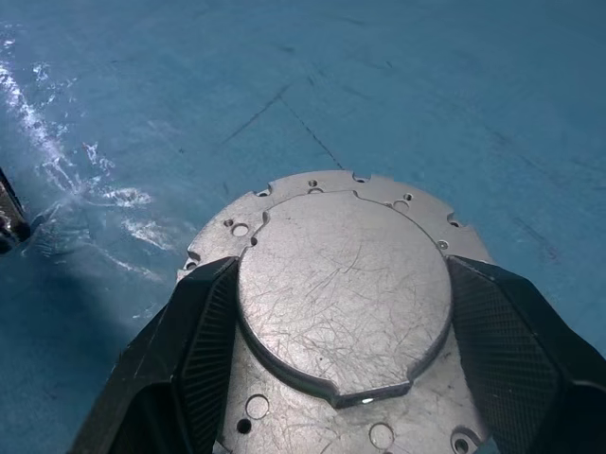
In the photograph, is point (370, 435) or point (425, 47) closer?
point (370, 435)

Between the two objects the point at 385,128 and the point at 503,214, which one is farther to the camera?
the point at 385,128

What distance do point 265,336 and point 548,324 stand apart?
0.185 feet

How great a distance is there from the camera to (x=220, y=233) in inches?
4.50

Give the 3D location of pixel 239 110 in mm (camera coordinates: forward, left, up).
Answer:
(216, 34, 68)

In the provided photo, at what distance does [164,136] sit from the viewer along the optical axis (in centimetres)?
20.2

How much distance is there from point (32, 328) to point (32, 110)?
0.144m

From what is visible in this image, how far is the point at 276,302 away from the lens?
92 mm

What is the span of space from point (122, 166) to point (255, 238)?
117 mm

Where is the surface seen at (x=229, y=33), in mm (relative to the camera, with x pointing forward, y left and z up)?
(271, 50, 143)

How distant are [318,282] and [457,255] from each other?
42 mm

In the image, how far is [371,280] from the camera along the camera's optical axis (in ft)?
0.311

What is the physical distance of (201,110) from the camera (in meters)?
0.216

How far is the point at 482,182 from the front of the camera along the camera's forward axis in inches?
7.12

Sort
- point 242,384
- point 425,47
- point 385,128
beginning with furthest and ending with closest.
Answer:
point 425,47, point 385,128, point 242,384

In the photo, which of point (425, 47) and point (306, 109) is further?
point (425, 47)

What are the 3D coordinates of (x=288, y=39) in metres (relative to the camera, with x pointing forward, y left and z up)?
(0.266, 0.007, 0.136)

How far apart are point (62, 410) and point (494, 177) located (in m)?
0.202

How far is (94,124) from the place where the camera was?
20.8 centimetres

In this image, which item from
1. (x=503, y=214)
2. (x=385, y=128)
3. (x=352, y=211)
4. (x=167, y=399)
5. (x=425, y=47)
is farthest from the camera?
(x=425, y=47)

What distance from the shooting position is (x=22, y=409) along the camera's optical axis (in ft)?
0.392

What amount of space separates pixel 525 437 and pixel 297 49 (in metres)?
0.252

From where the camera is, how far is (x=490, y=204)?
0.565ft
